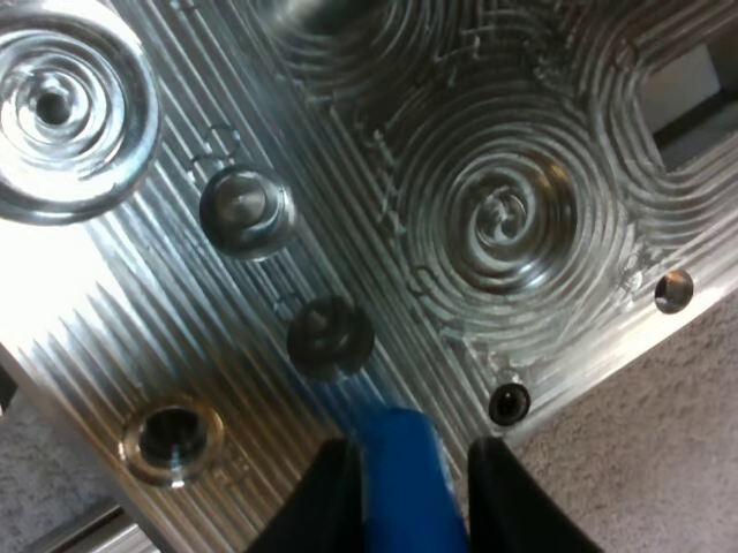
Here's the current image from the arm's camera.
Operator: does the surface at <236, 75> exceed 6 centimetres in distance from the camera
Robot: Yes.
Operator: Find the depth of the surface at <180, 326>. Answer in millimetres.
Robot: About 134 millimetres.
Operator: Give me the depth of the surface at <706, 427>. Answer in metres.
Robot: About 0.252 metres.
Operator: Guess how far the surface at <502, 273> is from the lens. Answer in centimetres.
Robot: About 15.1 centimetres.
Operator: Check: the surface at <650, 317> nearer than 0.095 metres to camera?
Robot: No.
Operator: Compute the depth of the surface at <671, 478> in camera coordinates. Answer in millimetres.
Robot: About 252 millimetres.
